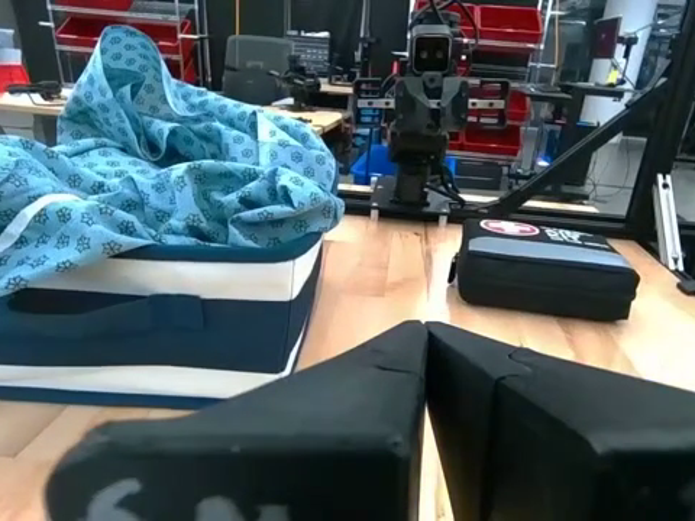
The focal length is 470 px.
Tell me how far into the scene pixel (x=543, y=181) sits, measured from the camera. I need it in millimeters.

Approximately 712 millimeters.

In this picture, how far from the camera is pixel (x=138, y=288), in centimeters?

Approximately 28.0 centimeters.

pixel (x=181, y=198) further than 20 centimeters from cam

Yes.

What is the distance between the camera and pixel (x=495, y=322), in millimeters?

Approximately 464 millimeters.

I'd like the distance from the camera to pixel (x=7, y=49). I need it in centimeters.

Approximately 229.3 centimeters.

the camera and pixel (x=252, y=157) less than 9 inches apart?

No.

